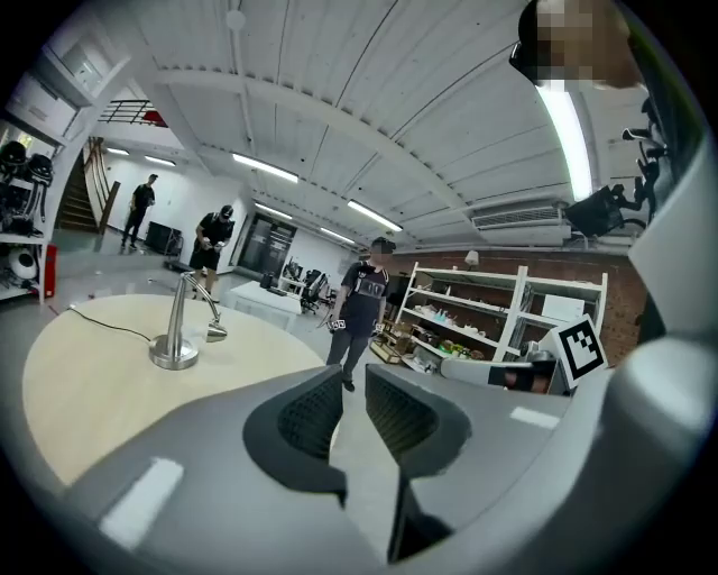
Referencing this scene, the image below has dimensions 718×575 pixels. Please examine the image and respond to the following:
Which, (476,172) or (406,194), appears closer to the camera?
(476,172)

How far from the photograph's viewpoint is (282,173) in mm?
2433

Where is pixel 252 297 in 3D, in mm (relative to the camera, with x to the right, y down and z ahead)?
(-842, 109, 1296)

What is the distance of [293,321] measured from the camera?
1.376 m

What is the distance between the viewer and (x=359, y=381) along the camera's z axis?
2.000 metres

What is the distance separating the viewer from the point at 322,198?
3.947 meters

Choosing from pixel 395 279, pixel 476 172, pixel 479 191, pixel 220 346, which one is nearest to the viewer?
pixel 220 346

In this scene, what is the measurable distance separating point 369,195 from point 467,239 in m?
2.295

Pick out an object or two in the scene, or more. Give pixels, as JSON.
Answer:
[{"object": "lamp", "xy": [176, 338]}]

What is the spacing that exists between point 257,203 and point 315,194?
2.063 m

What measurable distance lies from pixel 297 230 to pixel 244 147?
2684 mm

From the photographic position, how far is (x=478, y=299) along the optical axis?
214.9 centimetres

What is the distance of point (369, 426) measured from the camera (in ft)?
4.109

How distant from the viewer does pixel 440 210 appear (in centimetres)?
281.0

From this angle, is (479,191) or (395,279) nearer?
(479,191)

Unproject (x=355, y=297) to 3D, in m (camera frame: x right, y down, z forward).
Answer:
(0.014, 0.134, 1.727)

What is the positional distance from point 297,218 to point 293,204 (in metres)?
0.491

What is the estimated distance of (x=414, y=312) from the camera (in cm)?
324.0
